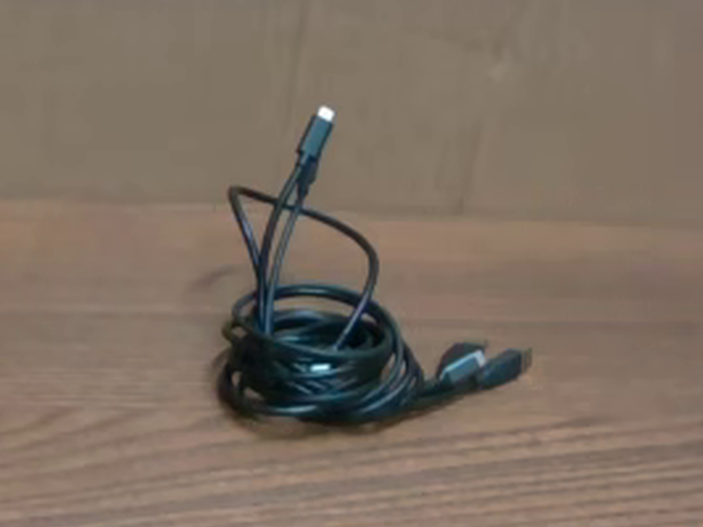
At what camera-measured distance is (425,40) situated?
61.9 centimetres

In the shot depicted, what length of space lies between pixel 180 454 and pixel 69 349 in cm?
9.8

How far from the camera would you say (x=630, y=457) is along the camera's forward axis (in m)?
0.437

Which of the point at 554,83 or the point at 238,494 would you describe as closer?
the point at 238,494

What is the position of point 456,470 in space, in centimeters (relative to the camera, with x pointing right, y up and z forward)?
(4.6, -9.4, 40.0)

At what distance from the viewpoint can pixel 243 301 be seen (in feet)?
1.487

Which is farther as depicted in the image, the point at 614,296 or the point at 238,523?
the point at 614,296

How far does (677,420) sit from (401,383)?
0.503 feet

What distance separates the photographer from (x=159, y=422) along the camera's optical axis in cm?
38.5

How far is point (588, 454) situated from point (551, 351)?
0.093 m

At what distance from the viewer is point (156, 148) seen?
0.596m

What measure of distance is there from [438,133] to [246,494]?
36.8 cm

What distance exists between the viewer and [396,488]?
0.379m

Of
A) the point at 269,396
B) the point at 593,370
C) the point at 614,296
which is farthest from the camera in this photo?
the point at 614,296

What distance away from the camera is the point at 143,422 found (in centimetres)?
38.2

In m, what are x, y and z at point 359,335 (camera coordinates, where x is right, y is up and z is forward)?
(0.002, -0.037, 0.440)

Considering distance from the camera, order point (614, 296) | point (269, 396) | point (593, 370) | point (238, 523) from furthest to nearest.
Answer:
1. point (614, 296)
2. point (593, 370)
3. point (269, 396)
4. point (238, 523)

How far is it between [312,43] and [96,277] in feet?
0.736

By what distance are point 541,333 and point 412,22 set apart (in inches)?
9.04

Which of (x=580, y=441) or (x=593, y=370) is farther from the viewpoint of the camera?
(x=593, y=370)

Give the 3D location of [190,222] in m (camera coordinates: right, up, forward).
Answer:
(-0.112, 0.028, 0.585)

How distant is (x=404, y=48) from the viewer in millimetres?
618

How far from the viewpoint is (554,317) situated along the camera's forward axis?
554 millimetres
